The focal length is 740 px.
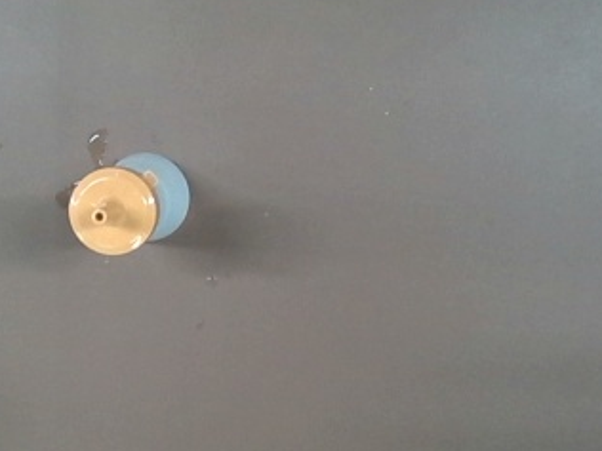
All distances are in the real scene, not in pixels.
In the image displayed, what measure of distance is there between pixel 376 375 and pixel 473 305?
9.8 cm

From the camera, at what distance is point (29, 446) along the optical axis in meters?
0.602

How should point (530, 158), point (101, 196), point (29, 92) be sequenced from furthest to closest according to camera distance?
point (530, 158), point (29, 92), point (101, 196)

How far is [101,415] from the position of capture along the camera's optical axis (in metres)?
0.605

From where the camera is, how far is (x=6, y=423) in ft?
1.964

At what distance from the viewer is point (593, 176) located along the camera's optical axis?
619 millimetres

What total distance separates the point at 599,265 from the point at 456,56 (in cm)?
20.5

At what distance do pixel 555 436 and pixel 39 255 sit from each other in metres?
0.455

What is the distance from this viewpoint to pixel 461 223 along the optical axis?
0.614m

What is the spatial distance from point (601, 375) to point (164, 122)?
41.3cm

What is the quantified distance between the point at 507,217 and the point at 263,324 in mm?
214

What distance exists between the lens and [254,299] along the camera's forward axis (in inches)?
23.86

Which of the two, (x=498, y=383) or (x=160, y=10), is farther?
(x=498, y=383)

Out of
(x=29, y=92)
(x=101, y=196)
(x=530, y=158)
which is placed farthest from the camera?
(x=530, y=158)

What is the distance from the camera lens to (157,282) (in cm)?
59.8

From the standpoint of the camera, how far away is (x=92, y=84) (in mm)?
578

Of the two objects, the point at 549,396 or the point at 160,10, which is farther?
the point at 549,396

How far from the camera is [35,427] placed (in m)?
0.601

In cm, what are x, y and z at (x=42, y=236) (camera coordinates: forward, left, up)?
(58.7, 21.3, -0.9)

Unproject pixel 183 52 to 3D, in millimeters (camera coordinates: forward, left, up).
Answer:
(583, 94, 137)

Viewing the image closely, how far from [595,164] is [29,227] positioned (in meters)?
0.458

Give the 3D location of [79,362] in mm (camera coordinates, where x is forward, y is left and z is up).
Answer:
(599, 187, -115)

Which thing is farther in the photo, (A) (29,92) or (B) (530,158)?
(B) (530,158)
